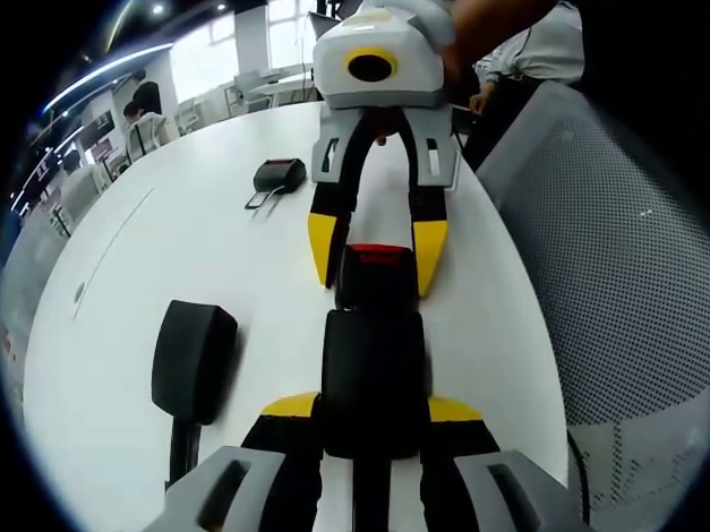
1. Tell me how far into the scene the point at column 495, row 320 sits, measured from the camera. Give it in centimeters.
14.3 centimeters
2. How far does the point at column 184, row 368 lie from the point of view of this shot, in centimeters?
10.4 centimeters
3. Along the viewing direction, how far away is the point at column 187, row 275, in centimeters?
18.3 centimeters
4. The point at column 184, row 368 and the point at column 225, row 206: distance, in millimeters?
198 millimeters
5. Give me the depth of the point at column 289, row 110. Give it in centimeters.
54.9 centimeters
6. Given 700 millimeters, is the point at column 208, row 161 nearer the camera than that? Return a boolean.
true
